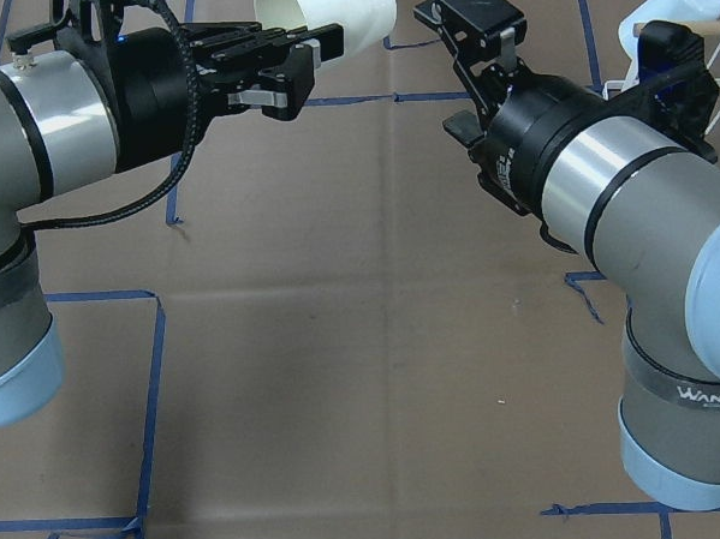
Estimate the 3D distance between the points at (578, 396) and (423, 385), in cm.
15.2
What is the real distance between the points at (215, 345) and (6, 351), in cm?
39.7
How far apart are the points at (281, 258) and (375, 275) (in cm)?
10.3
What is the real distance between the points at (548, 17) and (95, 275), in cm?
61.4
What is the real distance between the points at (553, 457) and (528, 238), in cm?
23.9
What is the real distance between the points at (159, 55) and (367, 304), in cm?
44.0
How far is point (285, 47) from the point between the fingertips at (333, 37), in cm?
5.6
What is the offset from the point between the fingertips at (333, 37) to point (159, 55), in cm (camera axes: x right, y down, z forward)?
-9.4, 4.4, -10.9
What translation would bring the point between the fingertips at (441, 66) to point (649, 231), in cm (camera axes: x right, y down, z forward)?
8.0, 13.1, -20.0
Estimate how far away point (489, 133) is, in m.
0.485
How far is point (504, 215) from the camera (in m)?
0.909
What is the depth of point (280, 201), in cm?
93.7
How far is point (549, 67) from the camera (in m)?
0.988
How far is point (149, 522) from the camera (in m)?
0.798
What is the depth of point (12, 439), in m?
0.836
